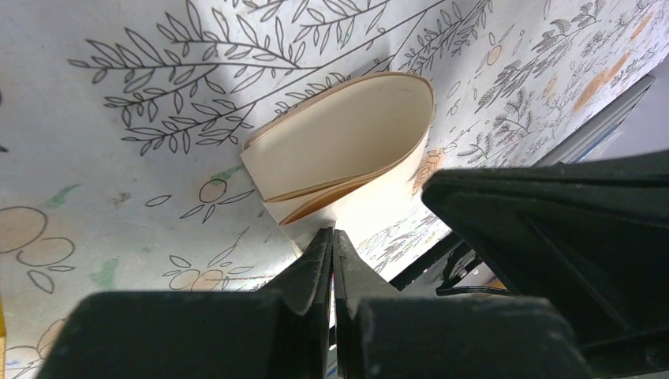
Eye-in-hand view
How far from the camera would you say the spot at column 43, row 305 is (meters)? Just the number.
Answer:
0.085
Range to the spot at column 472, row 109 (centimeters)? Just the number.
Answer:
16.9
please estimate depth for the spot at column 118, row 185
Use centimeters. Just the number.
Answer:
7.8
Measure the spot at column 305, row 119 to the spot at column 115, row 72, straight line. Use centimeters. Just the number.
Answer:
4.9
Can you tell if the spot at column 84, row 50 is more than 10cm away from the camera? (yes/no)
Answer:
No.
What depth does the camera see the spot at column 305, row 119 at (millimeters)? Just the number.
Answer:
99
